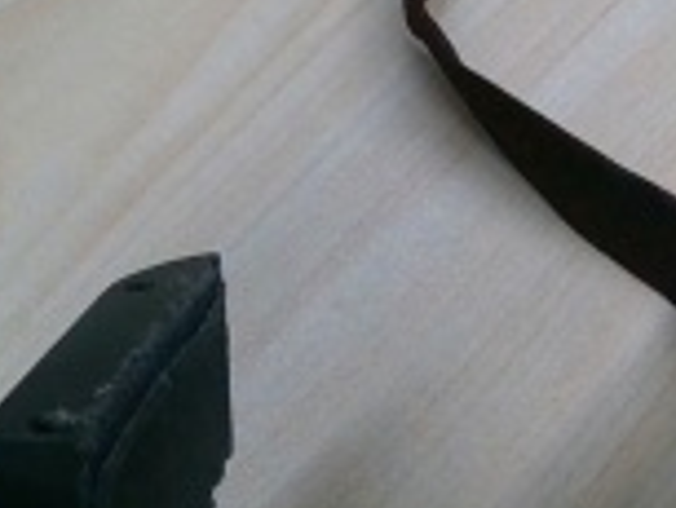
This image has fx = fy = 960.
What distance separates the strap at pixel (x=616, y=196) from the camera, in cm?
13.3 centimetres
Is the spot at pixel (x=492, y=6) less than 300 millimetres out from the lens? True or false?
true
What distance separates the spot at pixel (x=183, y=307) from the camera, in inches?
3.5 inches
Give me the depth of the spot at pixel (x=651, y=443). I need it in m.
0.123 metres
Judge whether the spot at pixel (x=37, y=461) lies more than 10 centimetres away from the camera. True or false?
false
